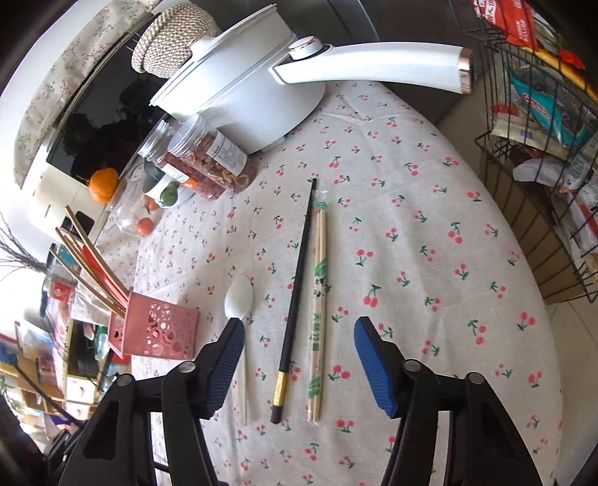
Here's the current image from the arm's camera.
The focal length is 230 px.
The spot at column 378, row 238 or the spot at column 149, row 144, which one's closer?

In the depth comparison of the spot at column 149, row 144 and the spot at column 378, row 238, the closer one is the spot at column 378, row 238.

The spot at column 149, row 144 from the spot at column 226, row 183, distance?

The vector from the spot at column 149, row 144 to the spot at column 226, row 183 has a length of 125 millimetres.

Is the spot at column 197, row 336 less than 120 millimetres from the camera?

no

i need the depth for the spot at column 173, row 209

Seen from the camera, the spot at column 173, row 209 lies at a depth of 404 millimetres.

Estimate depth: the spot at column 135, row 238.

Measured from the camera, the spot at column 135, row 238 is 562 millimetres away.

How far do you reckon the spot at column 173, row 209 is from the spot at column 364, row 296?

The distance of the spot at column 173, row 209 from the spot at column 364, row 296 is about 405 millimetres.

Report the depth value at the spot at column 226, row 183.

The spot at column 226, row 183 sits 289 millimetres from the camera.

